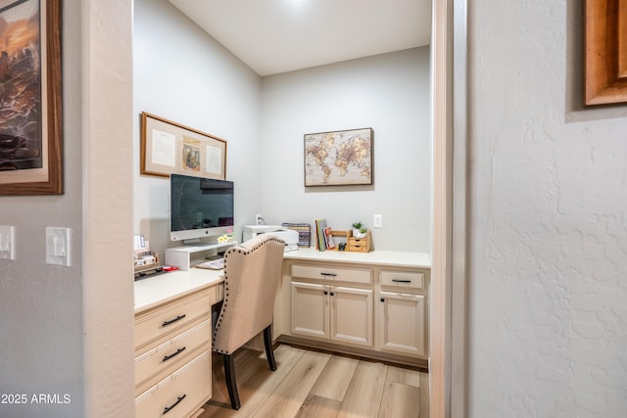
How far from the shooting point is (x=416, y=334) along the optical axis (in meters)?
2.02

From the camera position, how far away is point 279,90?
2941 millimetres

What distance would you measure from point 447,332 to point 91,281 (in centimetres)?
96

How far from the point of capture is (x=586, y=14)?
0.41 metres

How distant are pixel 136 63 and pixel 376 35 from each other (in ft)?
6.01

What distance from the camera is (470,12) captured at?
47 centimetres

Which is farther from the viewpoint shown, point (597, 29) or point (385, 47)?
point (385, 47)

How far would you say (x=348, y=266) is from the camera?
2.18 meters

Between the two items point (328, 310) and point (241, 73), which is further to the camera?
point (241, 73)

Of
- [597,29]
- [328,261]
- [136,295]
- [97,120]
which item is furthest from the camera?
[328,261]

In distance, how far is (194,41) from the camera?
84.5 inches

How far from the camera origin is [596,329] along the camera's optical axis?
42 centimetres

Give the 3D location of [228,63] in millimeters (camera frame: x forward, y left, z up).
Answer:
(2525, 790, 1361)

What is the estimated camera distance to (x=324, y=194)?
275cm

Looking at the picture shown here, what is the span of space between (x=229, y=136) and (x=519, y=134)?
8.01 feet

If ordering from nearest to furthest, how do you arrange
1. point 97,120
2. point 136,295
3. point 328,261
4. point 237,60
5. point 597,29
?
point 597,29 → point 97,120 → point 136,295 → point 328,261 → point 237,60

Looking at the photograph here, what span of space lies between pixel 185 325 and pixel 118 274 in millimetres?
670

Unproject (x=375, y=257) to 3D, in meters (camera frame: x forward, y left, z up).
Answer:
(2.25, -0.52, -0.41)

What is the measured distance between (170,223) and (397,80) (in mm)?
2265

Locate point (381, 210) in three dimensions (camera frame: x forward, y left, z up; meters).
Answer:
(2.57, -0.65, -0.02)

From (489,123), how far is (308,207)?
2.39 meters

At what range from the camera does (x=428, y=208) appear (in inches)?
93.6
